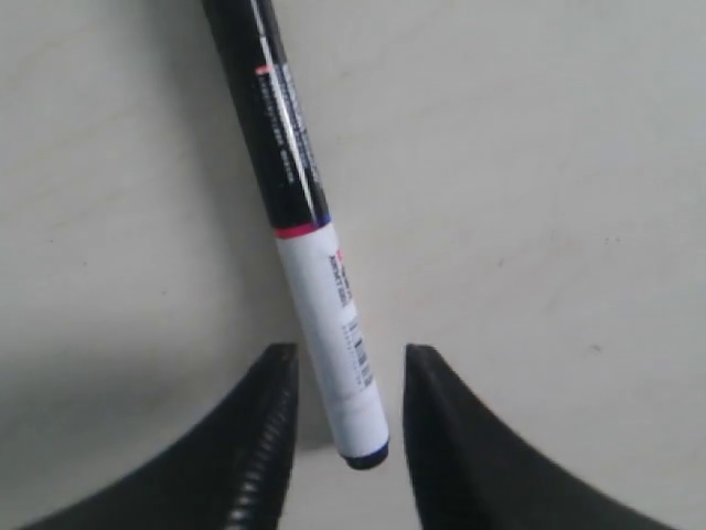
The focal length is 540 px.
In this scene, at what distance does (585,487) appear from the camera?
0.070 meters

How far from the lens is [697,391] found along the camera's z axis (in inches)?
6.30

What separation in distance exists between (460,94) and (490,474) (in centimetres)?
9.1

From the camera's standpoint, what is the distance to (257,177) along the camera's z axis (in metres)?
0.124

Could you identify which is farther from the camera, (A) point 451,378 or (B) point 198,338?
(B) point 198,338

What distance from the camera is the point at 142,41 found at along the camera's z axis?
12.5cm

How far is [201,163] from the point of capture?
133mm

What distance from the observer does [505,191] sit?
0.460ft

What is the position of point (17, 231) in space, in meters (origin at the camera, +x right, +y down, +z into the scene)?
(-0.081, -0.002, 0.134)

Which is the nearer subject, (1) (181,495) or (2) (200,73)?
(1) (181,495)

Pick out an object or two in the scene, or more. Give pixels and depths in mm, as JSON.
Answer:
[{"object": "marker", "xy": [298, 199], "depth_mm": 122}]

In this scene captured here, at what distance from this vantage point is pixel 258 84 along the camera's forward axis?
0.378ft

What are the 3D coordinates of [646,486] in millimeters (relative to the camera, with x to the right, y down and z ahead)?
(90, 75, 167)

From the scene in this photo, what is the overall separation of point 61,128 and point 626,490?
7.37 inches

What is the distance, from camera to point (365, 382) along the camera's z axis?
13.5cm

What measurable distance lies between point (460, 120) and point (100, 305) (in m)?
0.102

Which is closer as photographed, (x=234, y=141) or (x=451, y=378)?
(x=451, y=378)
